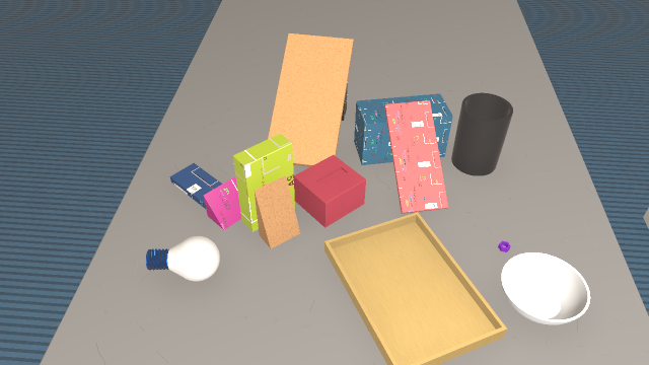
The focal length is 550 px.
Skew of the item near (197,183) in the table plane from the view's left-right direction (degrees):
43
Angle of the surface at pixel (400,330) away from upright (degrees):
90
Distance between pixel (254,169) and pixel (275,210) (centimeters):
6.4
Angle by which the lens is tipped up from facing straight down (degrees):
47
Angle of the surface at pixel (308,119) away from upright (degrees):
59
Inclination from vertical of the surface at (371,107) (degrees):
90
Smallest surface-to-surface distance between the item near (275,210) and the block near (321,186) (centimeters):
3.0
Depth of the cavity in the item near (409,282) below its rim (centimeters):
1.4
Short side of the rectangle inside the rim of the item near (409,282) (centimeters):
12.8
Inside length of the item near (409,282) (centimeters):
18.7
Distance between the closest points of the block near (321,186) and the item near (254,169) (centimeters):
0.9
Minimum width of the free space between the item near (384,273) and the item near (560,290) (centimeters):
2.1
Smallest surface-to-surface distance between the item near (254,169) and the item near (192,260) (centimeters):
6.2
